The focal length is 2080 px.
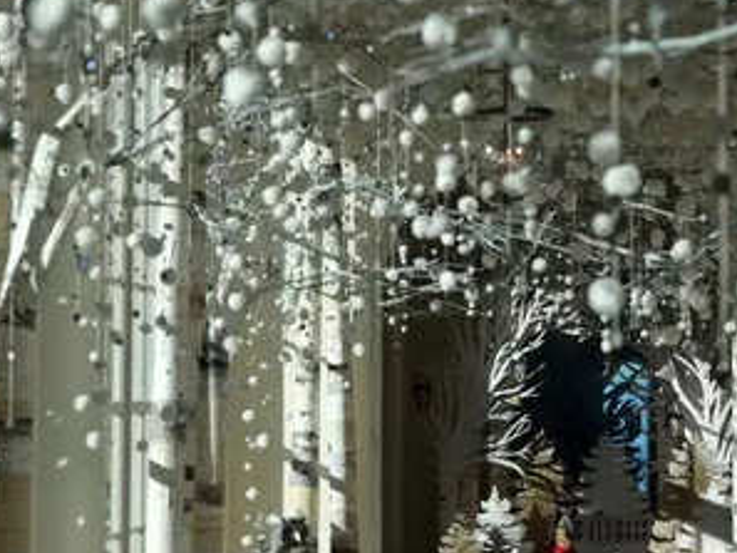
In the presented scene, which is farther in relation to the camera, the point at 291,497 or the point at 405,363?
the point at 405,363

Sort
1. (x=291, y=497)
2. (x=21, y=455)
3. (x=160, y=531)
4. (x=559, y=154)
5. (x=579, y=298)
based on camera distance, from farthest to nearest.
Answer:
(x=579, y=298) → (x=291, y=497) → (x=559, y=154) → (x=160, y=531) → (x=21, y=455)

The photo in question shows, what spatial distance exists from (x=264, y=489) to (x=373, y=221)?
2.82 meters

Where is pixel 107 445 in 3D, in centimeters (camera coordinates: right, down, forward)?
(-141, 91, 1120)

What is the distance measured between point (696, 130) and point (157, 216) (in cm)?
280

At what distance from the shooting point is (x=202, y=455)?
11122 mm

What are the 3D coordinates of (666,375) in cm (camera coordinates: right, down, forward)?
(339, 113, 2378)

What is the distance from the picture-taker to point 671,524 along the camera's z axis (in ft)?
79.9

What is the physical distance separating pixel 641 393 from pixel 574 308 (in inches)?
128

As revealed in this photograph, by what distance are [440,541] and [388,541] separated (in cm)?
75

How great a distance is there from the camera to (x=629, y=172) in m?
3.11

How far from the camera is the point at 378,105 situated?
438 centimetres

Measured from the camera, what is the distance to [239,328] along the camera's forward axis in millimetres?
12756

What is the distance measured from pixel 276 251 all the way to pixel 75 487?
2.76m

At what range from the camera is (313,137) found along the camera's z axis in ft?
32.8

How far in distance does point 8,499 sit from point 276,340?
325 inches

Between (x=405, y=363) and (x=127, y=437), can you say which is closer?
(x=127, y=437)

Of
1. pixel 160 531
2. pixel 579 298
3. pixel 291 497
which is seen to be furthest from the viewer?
pixel 579 298

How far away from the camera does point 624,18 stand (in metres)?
4.65

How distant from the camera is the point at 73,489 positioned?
428 inches

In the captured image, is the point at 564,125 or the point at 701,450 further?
the point at 701,450

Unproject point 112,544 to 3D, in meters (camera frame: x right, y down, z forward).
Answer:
(-1.45, 1.52, 11.76)

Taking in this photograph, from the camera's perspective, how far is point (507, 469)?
84.0 feet
